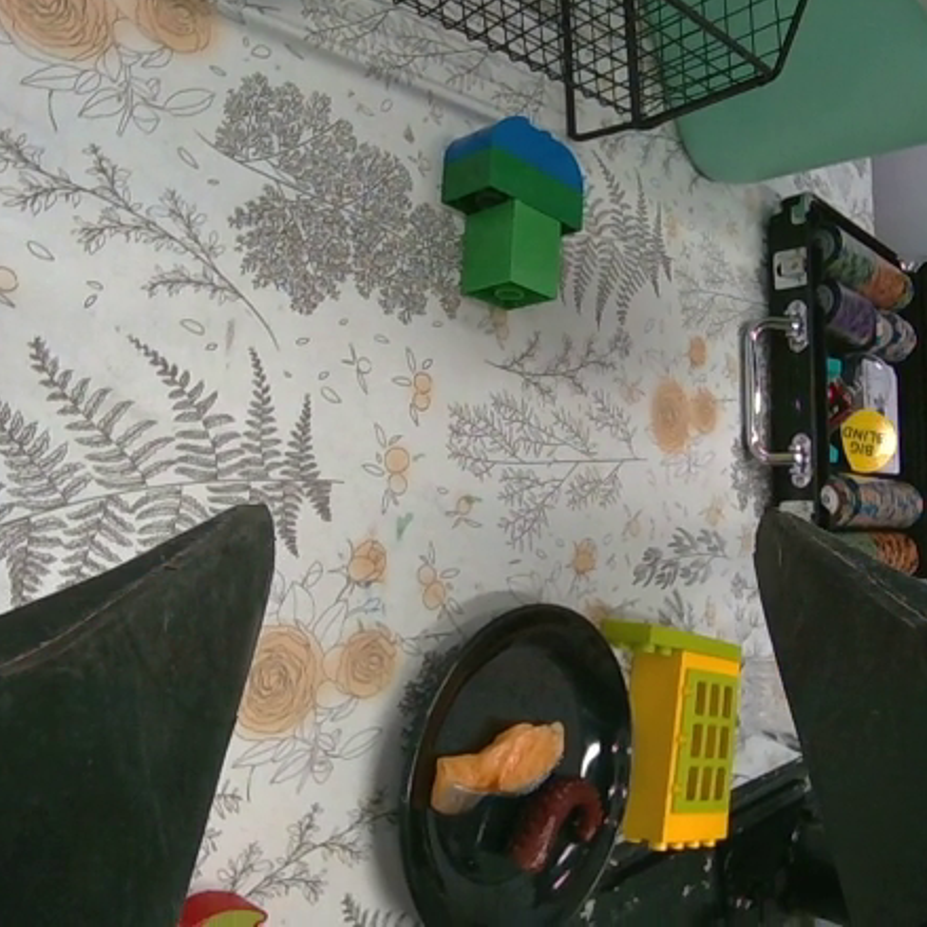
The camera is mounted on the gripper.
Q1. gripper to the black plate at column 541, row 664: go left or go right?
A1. right

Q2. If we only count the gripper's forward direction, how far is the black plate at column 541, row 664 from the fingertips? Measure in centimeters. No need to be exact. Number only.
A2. 8

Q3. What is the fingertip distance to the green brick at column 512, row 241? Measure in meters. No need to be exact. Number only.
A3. 0.24

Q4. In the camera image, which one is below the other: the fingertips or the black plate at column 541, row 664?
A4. the black plate at column 541, row 664

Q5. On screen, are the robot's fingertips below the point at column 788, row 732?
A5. no

